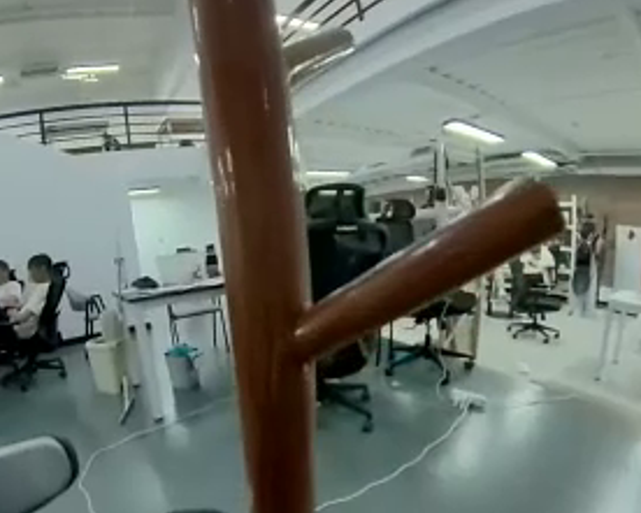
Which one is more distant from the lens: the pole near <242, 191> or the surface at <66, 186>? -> The surface at <66, 186> sits farther back.
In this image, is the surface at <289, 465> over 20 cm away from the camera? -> No
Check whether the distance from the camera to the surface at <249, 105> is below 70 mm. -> No
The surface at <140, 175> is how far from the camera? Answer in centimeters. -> Its depth is about 439.3 cm.
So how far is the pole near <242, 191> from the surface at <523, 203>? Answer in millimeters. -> That's roughly 84 mm.
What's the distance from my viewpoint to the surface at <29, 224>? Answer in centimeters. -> It's roughly 329.5 cm from the lens.
